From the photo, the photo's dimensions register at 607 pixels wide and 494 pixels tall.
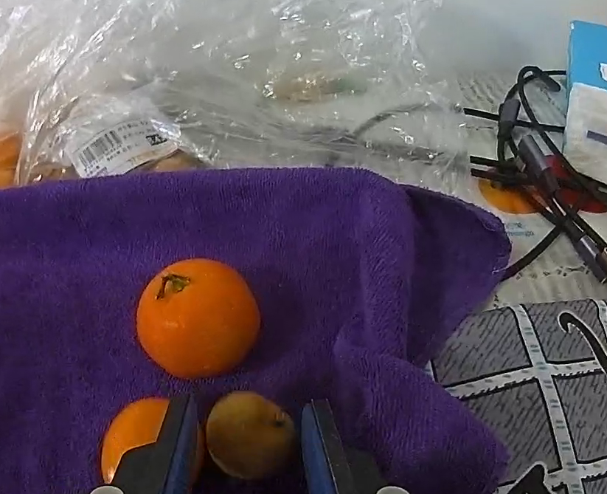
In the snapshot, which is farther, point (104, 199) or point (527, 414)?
point (104, 199)

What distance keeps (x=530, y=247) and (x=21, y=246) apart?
251 millimetres

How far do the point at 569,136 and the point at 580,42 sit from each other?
92 mm

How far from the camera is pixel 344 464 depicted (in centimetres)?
8.7

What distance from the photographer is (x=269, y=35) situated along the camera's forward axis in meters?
0.239

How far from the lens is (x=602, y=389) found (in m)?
0.138

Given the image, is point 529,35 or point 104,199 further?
point 529,35

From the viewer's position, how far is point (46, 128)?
0.229 metres

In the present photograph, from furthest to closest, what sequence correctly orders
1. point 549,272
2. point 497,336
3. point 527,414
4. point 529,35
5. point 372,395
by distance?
1. point 529,35
2. point 549,272
3. point 497,336
4. point 527,414
5. point 372,395

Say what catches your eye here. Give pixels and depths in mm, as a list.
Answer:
- dull yellow fruit (251, 440): 119 mm

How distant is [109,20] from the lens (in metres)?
0.234

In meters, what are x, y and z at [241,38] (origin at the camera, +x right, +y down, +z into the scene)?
(-0.032, -0.119, 0.239)

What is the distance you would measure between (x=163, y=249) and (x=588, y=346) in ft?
0.599

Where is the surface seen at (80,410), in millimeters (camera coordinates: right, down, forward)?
(-83, 61, 148)

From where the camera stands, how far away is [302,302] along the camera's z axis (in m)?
0.170

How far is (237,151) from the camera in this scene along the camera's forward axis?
8.29 inches

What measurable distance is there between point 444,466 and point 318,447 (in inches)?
1.24

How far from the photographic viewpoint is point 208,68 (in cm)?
23.6
